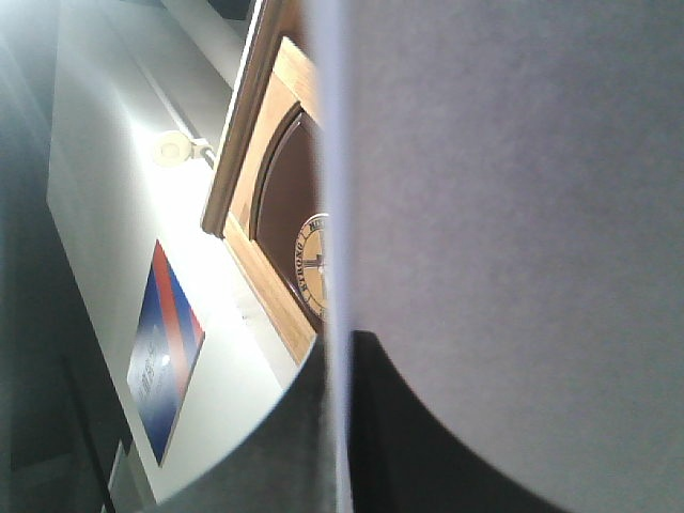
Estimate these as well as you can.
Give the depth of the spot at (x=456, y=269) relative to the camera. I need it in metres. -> 0.19
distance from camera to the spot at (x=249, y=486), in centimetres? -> 6
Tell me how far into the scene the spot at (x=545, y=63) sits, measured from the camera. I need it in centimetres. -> 19
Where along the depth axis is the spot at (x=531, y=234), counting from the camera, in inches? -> 8
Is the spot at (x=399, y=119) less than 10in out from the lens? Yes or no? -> yes
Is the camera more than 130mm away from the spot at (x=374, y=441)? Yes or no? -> no
